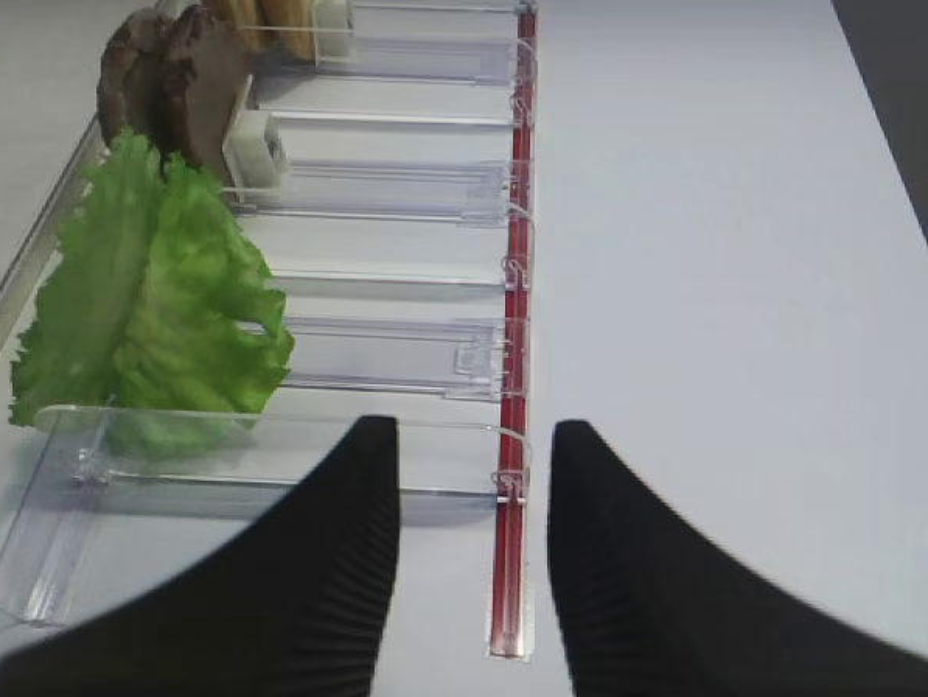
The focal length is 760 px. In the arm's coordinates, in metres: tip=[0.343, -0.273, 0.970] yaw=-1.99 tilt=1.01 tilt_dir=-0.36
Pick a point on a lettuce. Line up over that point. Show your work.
Lettuce: at (156, 301)
Going straight down, the gripper lands at: (528, 670)
Offset right in the picture ≈ -0.129 m
Offset up in the picture ≈ 0.113 m
Picture right, in the arm's axes = (cos(yaw), sin(yaw)) = (cos(-1.99), sin(-1.99)) = (-0.407, -0.913)
Picture up, in the arm's axes = (-sin(yaw), cos(yaw)) = (0.913, -0.407)
Move = offset right × picture right + offset up × picture up = -0.129 × (-0.407, -0.913) + 0.113 × (0.913, -0.407) = (0.156, 0.072) m
New position = tip + move = (0.343, -0.273) + (0.156, 0.072) = (0.499, -0.201) m
Length of the move = √(0.156² + 0.072²) = 0.172 m
Lined up before moving (within 0.02 m)? 0.172 ≥ 0.02, so no
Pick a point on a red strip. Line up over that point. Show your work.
Red strip: at (519, 262)
Going straight down, the gripper lands at: (528, 670)
Offset right in the picture ≈ 0.002 m
Offset up in the picture ≈ 0.182 m
Picture right, in the arm's axes = (cos(yaw), sin(yaw)) = (cos(-1.99), sin(-1.99)) = (-0.407, -0.913)
Picture up, in the arm's axes = (-sin(yaw), cos(yaw)) = (0.913, -0.407)
Move = offset right × picture right + offset up × picture up = 0.002 × (-0.407, -0.913) + 0.182 × (0.913, -0.407) = (0.165, -0.076) m
New position = tip + move = (0.343, -0.273) + (0.165, -0.076) = (0.508, -0.349) m
Length of the move = √(0.165² + (-0.076)²) = 0.182 m
Lined up before moving (within 0.02 m)? 0.182 ≥ 0.02, so no
